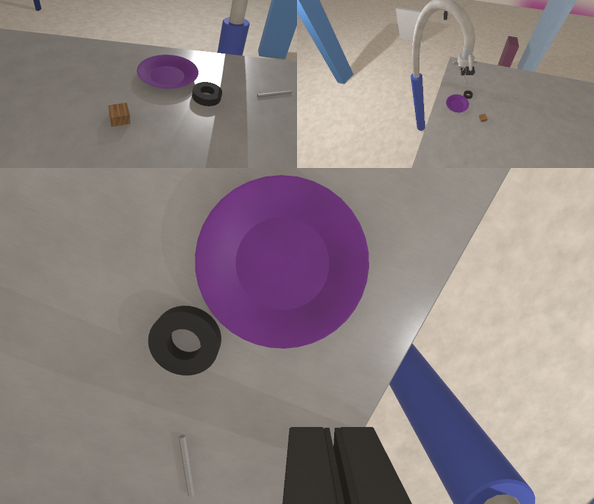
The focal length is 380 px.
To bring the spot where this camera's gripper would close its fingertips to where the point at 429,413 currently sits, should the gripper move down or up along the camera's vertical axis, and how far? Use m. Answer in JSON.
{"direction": "down", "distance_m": 0.097}

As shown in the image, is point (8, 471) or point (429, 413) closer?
point (8, 471)

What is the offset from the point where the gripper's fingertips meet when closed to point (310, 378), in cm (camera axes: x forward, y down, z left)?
(32.6, 2.0, -0.7)

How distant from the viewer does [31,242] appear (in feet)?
1.126

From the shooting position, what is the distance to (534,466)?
143.2cm

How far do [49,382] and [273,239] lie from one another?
0.275 metres

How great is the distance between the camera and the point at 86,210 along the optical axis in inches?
13.19

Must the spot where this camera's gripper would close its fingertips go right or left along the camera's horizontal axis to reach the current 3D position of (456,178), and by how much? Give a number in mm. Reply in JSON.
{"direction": "right", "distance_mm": 133}

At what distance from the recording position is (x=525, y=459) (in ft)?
4.649

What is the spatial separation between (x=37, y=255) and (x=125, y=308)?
0.286 feet

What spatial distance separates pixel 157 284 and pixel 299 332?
5.57 inches

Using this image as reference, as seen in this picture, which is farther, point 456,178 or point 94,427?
point 94,427

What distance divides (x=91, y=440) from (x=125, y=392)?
7.5 cm

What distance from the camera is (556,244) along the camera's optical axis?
112.0 centimetres

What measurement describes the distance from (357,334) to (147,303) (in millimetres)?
209

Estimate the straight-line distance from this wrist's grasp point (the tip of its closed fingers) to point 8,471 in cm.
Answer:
50.4

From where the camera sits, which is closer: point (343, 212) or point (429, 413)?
point (343, 212)

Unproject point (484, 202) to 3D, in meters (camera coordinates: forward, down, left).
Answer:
(0.347, -0.121, -0.170)

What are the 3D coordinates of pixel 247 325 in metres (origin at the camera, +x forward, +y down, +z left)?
(0.366, -0.010, 0.047)

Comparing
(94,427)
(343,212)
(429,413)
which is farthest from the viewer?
(429,413)

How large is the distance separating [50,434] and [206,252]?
27.6 centimetres

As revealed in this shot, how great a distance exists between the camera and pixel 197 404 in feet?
1.356

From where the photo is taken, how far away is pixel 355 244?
0.340 metres

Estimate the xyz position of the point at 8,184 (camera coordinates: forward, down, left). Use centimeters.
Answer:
(32.4, -12.8, 24.5)

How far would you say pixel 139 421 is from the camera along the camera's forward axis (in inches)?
16.45

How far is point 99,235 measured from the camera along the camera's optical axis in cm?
34.3

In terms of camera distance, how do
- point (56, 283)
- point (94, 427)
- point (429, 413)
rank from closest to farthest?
1. point (56, 283)
2. point (94, 427)
3. point (429, 413)
